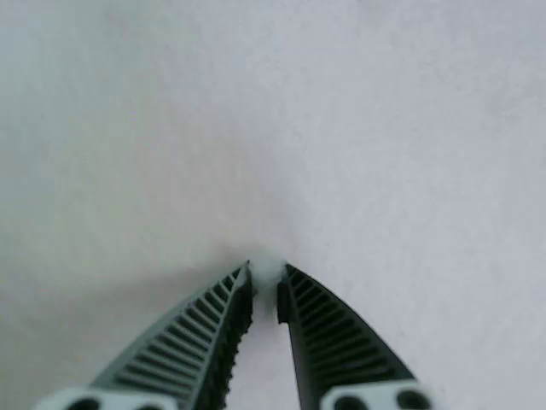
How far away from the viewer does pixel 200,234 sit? approximately 6.0 inches
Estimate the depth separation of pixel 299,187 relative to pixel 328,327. approximately 2.2 inches
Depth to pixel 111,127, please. approximately 5.8 inches
